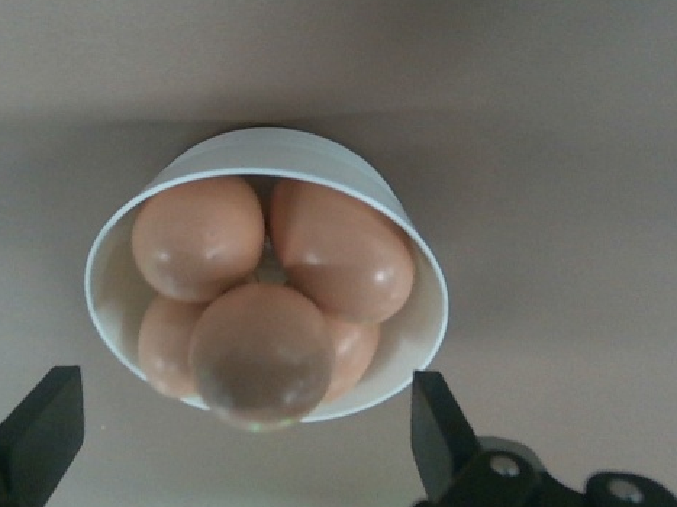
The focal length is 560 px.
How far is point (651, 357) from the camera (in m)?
0.254
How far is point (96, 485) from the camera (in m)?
0.352
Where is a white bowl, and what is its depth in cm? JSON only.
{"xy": [277, 152], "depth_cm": 17.7}
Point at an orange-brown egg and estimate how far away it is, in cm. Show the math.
Position in the image: (261, 351)
Edge pixels: (248, 284), (277, 427)
Size in pixels = √((277 − 248)² + (427 − 284)²) = 146 px
Real size ≈ 4.5 cm
Depth = focal length × real size ÷ size in pixels = 560 × 4.5 ÷ 146 = 17.3 cm
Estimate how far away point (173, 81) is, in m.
0.192
